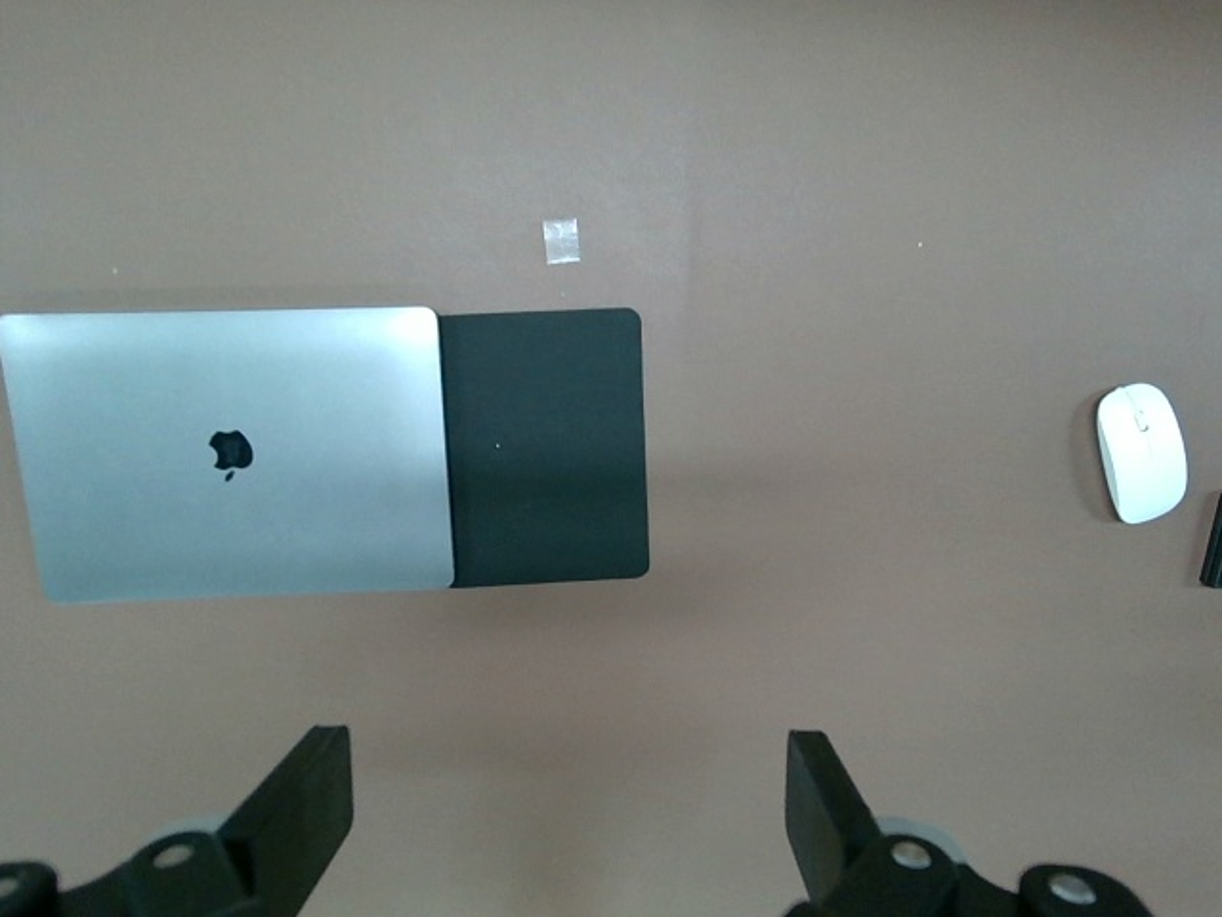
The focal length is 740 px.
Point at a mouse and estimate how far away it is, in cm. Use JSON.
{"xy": [1142, 449], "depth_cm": 57.0}
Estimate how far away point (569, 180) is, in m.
0.525
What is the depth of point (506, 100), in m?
0.513
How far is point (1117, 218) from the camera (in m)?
0.555
